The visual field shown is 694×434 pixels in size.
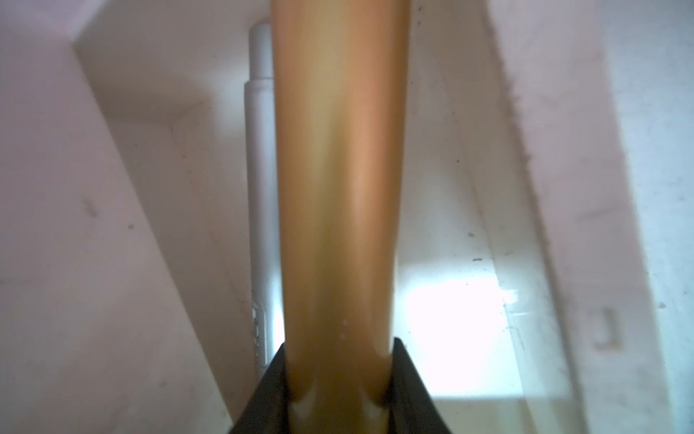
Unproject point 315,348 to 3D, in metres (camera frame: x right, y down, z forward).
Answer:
(-0.006, 0.034, 0.067)

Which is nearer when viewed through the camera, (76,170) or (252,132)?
(76,170)

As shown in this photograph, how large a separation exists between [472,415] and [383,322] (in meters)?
0.13

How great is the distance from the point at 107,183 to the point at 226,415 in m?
0.10

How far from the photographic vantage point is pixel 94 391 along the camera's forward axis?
0.223 feet

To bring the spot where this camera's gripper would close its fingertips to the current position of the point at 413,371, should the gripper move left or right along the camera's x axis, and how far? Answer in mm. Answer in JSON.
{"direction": "right", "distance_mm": 24}

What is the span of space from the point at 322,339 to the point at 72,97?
110 mm

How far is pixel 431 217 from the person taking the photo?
126mm

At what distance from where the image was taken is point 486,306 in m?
0.13

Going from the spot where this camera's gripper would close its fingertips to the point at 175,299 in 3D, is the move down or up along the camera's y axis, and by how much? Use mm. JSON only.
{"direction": "up", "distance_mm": 21}

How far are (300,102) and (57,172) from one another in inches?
3.08

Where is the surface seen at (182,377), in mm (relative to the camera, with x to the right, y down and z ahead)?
(-56, 55, 89)

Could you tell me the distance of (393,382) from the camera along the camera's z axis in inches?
3.08

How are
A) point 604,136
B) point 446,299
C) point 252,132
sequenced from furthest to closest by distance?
point 446,299 > point 252,132 > point 604,136

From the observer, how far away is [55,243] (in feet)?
0.23

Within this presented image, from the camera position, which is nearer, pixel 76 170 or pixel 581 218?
pixel 581 218

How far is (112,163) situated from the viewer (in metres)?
0.09

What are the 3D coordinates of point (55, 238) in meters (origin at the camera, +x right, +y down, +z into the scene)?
(-0.080, 0.006, 0.069)

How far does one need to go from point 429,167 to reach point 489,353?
9.9cm

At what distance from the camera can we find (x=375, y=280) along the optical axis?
64mm

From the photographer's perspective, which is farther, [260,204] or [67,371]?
[260,204]

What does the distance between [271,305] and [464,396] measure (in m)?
0.12

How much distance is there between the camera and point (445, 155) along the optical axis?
118mm

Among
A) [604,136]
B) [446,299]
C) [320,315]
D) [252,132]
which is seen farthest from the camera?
[446,299]

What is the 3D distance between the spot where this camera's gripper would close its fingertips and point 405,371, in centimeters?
2.9

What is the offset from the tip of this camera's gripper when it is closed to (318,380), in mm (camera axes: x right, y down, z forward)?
(-6, -8, -27)

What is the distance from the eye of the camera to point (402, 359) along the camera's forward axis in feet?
0.27
